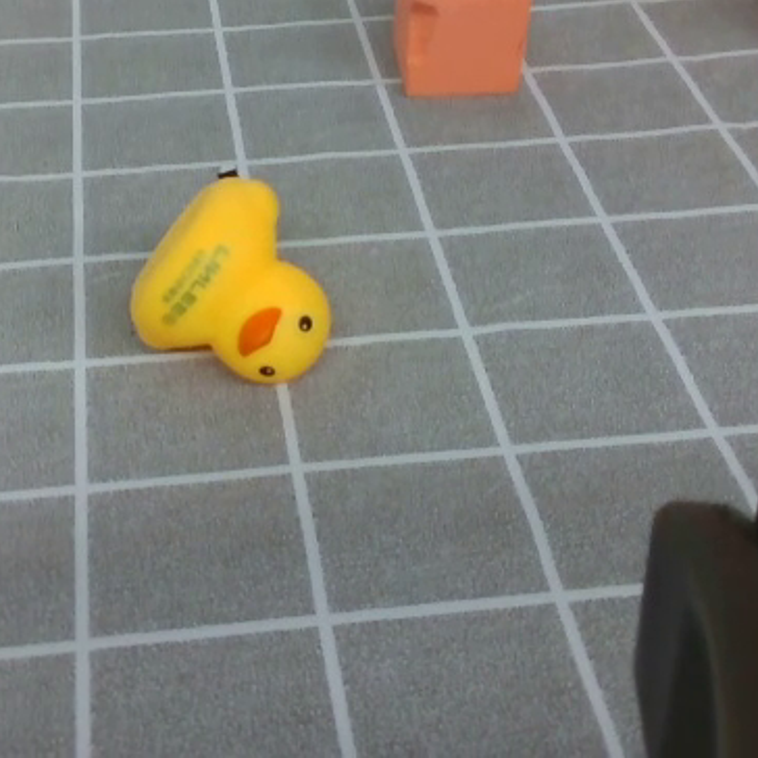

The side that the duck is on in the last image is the left.
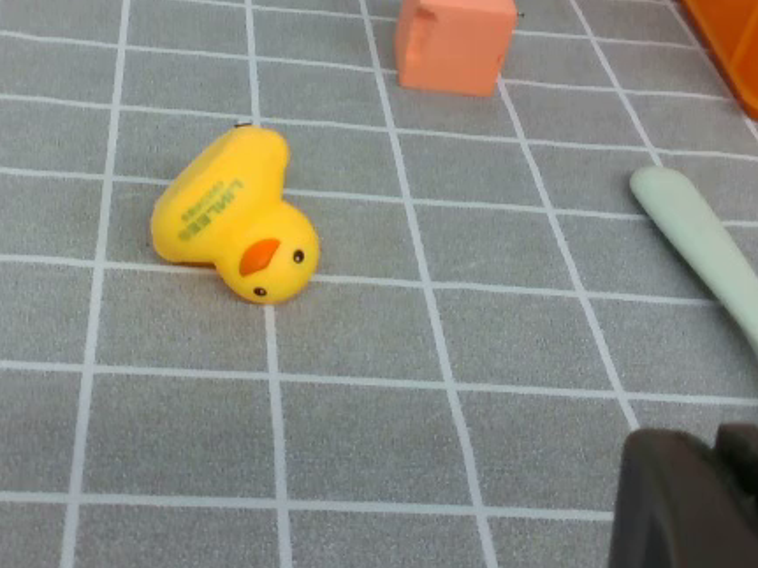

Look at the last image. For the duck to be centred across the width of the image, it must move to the right.
